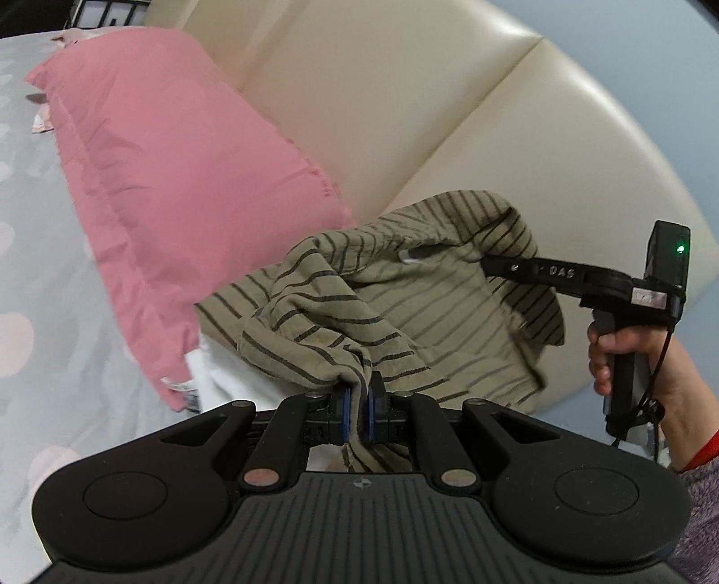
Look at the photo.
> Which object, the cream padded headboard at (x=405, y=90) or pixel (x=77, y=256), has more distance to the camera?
The farther one is the cream padded headboard at (x=405, y=90).
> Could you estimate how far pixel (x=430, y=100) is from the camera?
Roughly 0.462 m from the viewpoint.
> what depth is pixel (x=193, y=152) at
Depth: 0.305 m.
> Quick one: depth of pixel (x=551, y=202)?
0.430 m.
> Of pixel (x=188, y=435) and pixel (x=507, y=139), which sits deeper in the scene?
Pixel (x=507, y=139), it's more distant.
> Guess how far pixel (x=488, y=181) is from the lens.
It's about 0.468 m away.
